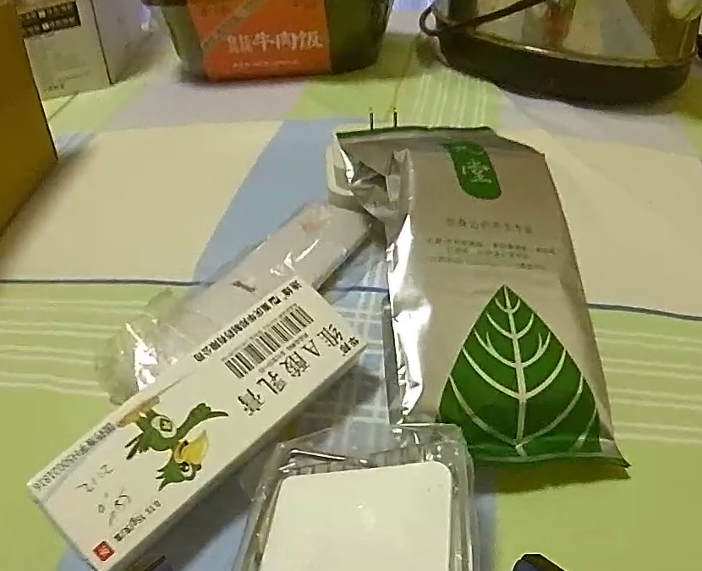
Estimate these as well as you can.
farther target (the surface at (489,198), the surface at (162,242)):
surface at (162,242)
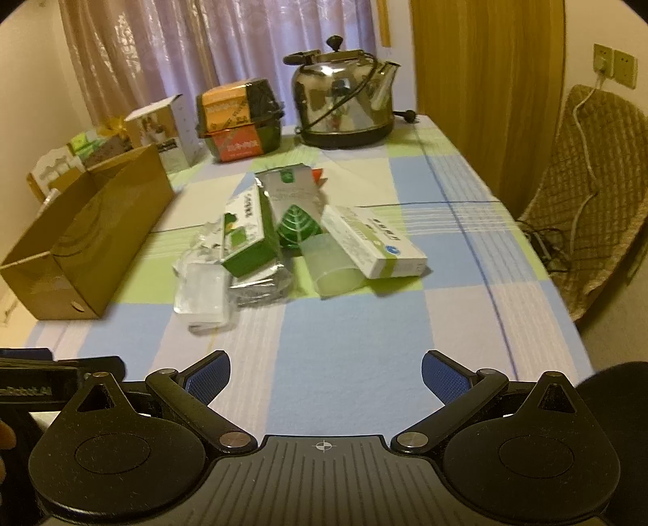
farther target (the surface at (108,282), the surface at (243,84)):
surface at (243,84)
